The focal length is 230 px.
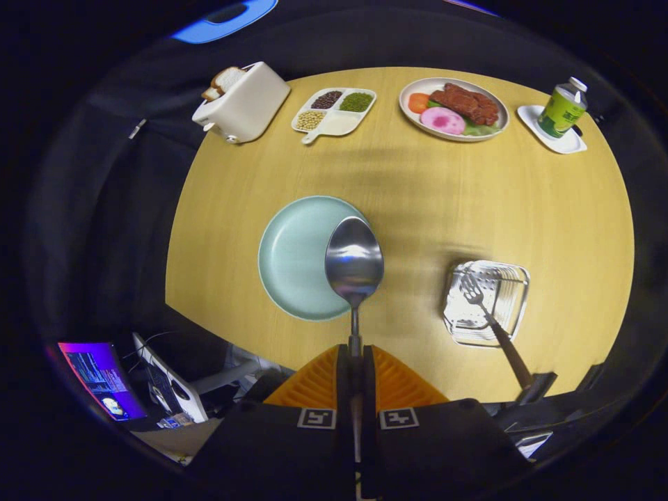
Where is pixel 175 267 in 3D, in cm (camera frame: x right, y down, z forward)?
(-43.5, 4.6, 50.9)

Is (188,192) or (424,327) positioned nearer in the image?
(424,327)

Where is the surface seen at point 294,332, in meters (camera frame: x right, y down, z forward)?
(-0.071, 0.162, 0.369)

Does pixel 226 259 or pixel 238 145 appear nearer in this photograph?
pixel 226 259

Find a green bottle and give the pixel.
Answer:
(561, 108)

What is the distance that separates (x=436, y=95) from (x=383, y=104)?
0.11 m

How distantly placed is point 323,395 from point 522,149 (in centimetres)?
45.9

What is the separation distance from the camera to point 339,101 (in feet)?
1.24

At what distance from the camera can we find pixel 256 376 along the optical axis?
126.5cm

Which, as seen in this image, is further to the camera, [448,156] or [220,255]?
[220,255]

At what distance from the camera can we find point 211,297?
0.45 m

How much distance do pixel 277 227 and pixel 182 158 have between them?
2.659 ft

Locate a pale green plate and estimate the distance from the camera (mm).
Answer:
(294, 257), 371 mm

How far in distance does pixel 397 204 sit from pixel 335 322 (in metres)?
0.23

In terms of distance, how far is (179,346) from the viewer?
0.93 m

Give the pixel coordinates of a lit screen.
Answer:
(101, 379)

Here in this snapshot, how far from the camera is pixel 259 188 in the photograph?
425mm

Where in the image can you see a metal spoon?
(354, 261)

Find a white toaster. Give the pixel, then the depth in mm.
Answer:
(245, 103), 352 mm

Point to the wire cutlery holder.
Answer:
(488, 303)

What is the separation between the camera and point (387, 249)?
0.32m

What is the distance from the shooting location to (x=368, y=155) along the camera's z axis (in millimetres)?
351

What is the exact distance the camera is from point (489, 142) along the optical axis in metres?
0.28
